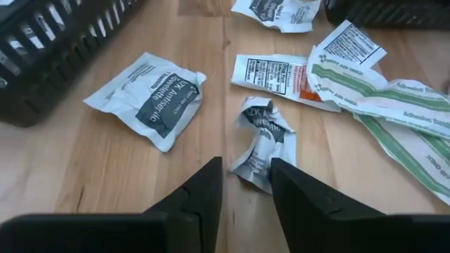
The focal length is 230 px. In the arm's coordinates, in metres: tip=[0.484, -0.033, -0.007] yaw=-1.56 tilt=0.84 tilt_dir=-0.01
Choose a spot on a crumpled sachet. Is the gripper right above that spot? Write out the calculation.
Crumpled sachet: at (259, 143)
Where the gripper would land: (249, 166)
Error right in the image ≈ 0.005 m
Error up in the image ≈ 0.011 m
Image right, in the arm's axes = (cos(yaw), sin(yaw)) = (cos(-1.56), sin(-1.56)) = (0.011, -1.000)
Image up, in the arm's axes = (-sin(yaw), cos(yaw)) = (1.000, 0.011)
Move = error right × image right + error up × image up = 0.005 × (0.011, -1.000) + 0.011 × (1.000, 0.011) = (0.011, -0.005) m
Goal = tip + move = (0.484, -0.033) + (0.011, -0.005) = (0.495, -0.038) m
Length of the move = √(0.011² + (-0.005)²) = 0.012 m
Lined up (within 0.02 m)? 0.012 < 0.02, so yes
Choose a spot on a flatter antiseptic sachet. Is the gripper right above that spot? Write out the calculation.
Flatter antiseptic sachet: at (150, 98)
Where the gripper would land: (249, 166)
Error right in the image ≈ -0.052 m
Error up in the image ≈ 0.036 m
Image right, in the arm's axes = (cos(yaw), sin(yaw)) = (cos(-1.56), sin(-1.56)) = (0.011, -1.000)
Image up, in the arm's axes = (-sin(yaw), cos(yaw)) = (1.000, 0.011)
Move = error right × image right + error up × image up = -0.052 × (0.011, -1.000) + 0.036 × (1.000, 0.011) = (0.035, 0.052) m
Goal = tip + move = (0.484, -0.033) + (0.035, 0.052) = (0.519, 0.019) m
Length of the move = √(0.035² + 0.052²) = 0.063 m
Lined up (within 0.02 m)? 0.063 ≥ 0.02, so no
